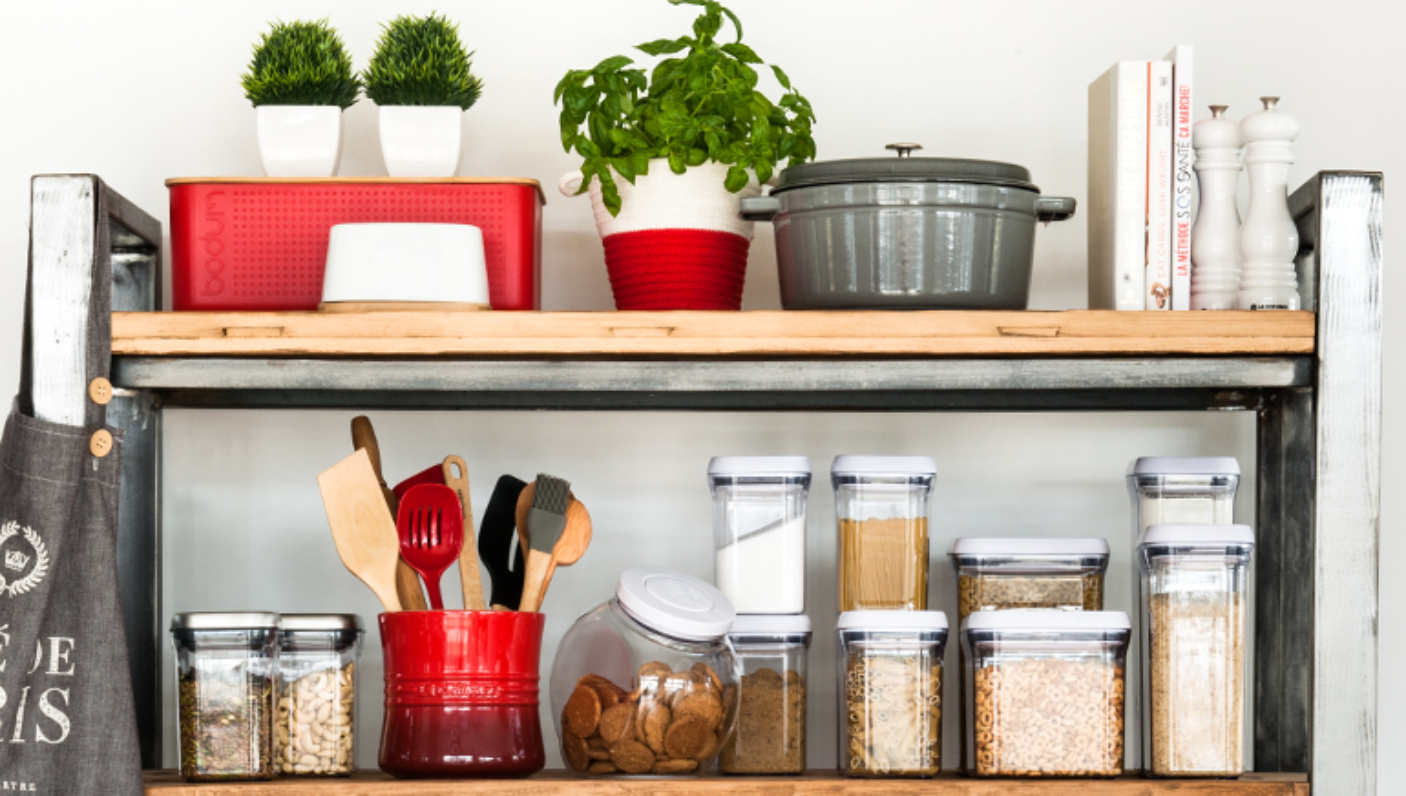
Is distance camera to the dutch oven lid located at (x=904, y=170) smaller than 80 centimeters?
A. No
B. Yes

A. No

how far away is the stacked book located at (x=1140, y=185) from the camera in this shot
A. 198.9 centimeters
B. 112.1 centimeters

A. 198.9 centimeters

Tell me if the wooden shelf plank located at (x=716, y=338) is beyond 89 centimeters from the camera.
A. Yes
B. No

A. Yes

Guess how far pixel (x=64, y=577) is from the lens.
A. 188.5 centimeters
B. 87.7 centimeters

A. 188.5 centimeters

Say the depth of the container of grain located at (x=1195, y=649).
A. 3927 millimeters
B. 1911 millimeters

B. 1911 millimeters

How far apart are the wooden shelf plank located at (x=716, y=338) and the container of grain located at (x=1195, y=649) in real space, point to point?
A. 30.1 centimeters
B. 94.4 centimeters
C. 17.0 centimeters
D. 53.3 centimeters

D. 53.3 centimeters

